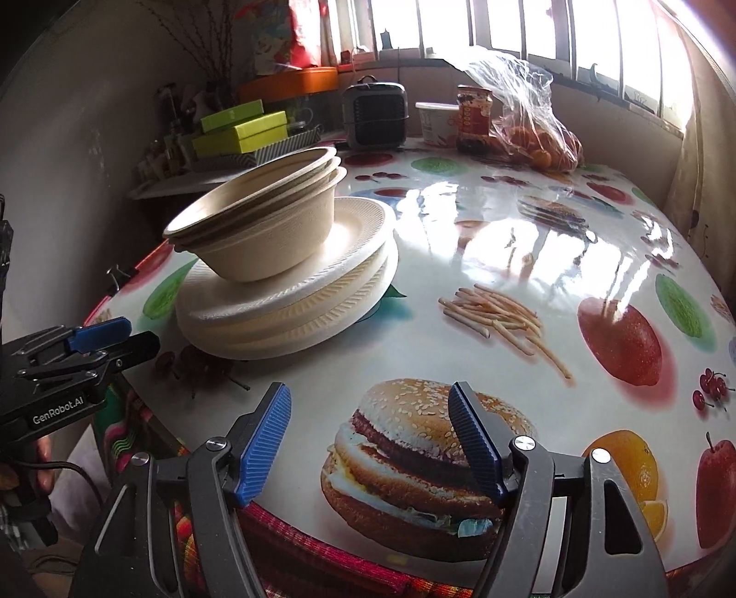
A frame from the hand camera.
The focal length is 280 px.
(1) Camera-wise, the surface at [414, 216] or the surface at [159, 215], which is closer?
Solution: The surface at [414, 216]
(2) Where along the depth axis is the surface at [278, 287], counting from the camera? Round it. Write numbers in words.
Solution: Six inches
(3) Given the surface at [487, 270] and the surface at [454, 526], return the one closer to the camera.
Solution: The surface at [454, 526]
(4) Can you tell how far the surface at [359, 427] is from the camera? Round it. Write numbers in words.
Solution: Five inches
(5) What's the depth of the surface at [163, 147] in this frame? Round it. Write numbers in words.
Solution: Twenty-seven inches
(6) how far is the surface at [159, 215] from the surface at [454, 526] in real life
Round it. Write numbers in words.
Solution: Forty-eight inches
